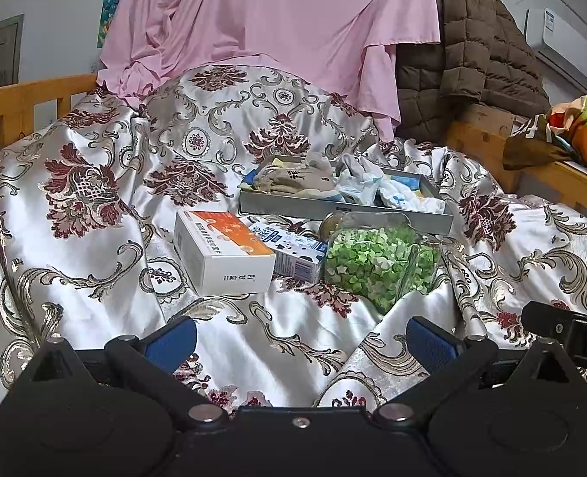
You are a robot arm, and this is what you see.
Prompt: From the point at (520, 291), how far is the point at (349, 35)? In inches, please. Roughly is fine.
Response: 44 in.

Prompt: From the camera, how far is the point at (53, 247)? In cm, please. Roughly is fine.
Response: 26 cm.

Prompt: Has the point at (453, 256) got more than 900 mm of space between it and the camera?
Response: No.

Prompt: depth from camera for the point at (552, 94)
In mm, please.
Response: 1351 mm.

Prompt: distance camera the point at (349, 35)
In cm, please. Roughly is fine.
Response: 108 cm.

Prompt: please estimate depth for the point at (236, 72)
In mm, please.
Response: 850 mm.

